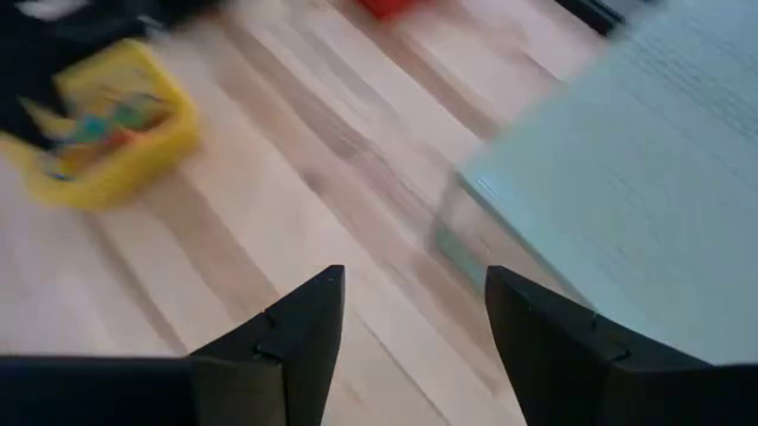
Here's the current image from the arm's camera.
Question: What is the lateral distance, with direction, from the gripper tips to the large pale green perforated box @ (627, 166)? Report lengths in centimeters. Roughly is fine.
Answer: right 15

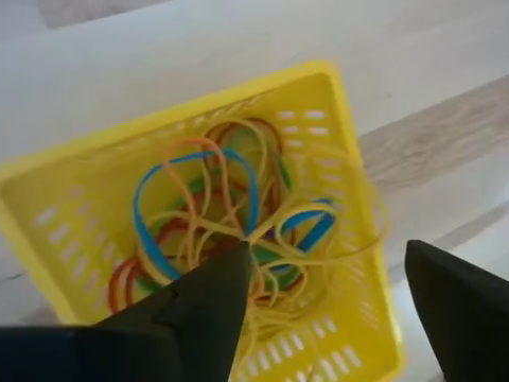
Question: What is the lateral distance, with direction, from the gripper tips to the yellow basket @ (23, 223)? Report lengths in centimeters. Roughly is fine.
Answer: left 9

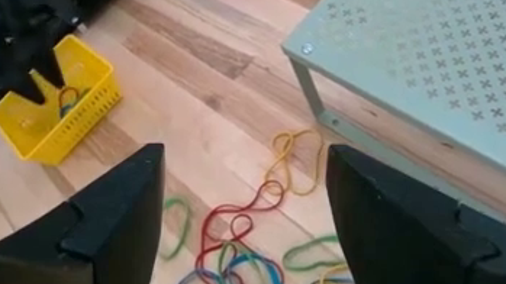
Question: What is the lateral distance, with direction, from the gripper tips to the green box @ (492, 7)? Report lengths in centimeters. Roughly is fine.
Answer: right 21

